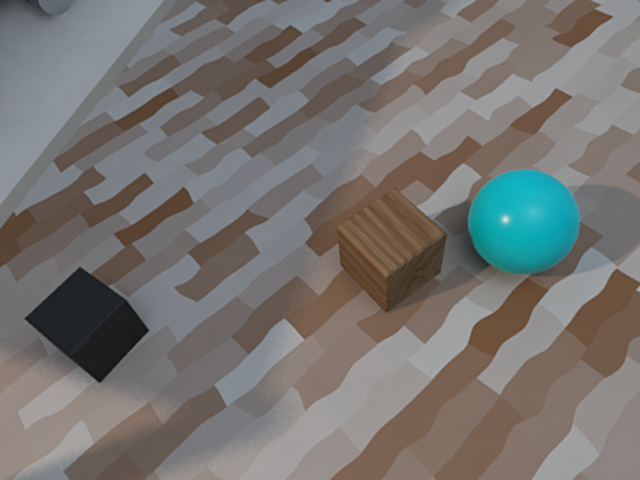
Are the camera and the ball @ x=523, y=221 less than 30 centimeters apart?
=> Yes
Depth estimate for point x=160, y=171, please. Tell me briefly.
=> In camera coordinates, point x=160, y=171 has a depth of 32.0 centimeters.
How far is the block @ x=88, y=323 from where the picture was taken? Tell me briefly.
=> Measured from the camera, the block @ x=88, y=323 is 23.2 centimeters away.
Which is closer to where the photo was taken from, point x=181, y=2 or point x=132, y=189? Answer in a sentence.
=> Weighing point x=181, y=2 against point x=132, y=189 for camera distance, the nearer is point x=132, y=189.
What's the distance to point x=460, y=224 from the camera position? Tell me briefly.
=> The depth at point x=460, y=224 is 28.1 centimeters.
